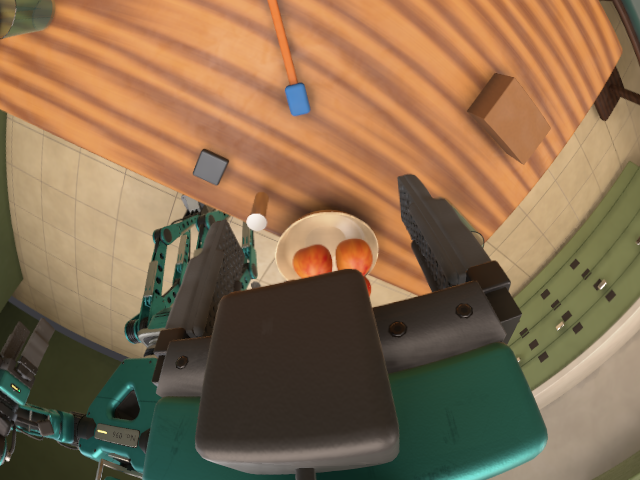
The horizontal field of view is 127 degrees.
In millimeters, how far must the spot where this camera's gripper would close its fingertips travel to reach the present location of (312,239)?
365

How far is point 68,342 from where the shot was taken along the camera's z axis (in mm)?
2127

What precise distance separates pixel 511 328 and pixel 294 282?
0.223ft

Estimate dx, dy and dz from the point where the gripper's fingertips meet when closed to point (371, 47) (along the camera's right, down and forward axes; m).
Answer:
(0.075, -0.259, 0.181)

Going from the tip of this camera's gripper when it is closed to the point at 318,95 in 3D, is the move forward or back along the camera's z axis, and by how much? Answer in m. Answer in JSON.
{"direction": "forward", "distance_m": 0.221}

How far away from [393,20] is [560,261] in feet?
7.903

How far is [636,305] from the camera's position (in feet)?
3.381

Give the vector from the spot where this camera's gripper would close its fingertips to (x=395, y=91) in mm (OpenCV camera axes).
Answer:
(115, -209, 222)

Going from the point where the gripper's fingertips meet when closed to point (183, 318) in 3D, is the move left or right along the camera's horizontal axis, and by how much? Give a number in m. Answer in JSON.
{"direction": "left", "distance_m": 0.050}

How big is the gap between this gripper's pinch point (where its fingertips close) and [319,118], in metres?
0.295

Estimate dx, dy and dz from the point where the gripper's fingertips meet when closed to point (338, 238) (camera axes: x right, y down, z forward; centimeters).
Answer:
(3.6, 0.9, 36.7)

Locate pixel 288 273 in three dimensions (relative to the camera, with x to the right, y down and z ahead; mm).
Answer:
(-58, 62, 524)

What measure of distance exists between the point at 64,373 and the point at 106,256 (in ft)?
5.640

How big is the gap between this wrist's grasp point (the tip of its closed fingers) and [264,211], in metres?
0.252

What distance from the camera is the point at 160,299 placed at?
2.834 feet

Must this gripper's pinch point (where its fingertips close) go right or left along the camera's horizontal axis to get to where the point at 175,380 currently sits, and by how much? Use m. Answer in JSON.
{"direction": "left", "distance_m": 0.038}

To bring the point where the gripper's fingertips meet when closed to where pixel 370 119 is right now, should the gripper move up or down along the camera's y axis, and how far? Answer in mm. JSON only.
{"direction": "up", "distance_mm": 170}

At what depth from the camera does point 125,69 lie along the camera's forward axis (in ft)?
1.031

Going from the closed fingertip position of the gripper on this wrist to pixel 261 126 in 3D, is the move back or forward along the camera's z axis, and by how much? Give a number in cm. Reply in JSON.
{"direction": "forward", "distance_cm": 24.3}

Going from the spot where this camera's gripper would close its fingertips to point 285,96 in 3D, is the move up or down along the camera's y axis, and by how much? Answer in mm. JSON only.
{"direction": "up", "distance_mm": 194}
